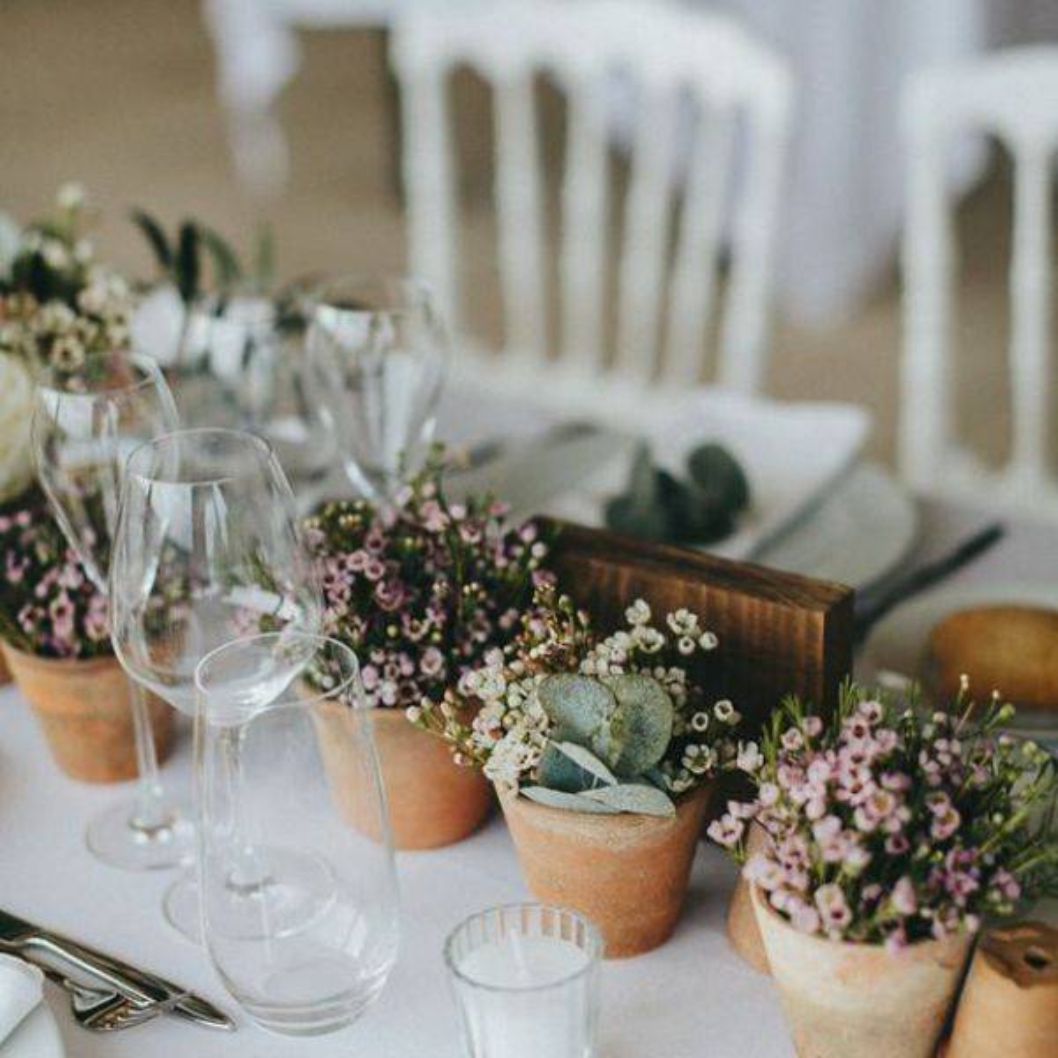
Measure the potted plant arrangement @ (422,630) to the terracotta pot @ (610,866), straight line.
Approx. 11.3 centimetres.
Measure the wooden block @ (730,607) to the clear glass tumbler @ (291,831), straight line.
Approx. 18.5 centimetres.
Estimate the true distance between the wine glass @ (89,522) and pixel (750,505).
Approx. 32.4 centimetres.
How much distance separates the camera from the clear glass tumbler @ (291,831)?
Approx. 81.8 centimetres.
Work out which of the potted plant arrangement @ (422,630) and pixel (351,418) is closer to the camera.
The potted plant arrangement @ (422,630).
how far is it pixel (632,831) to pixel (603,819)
Approx. 1.1 centimetres.
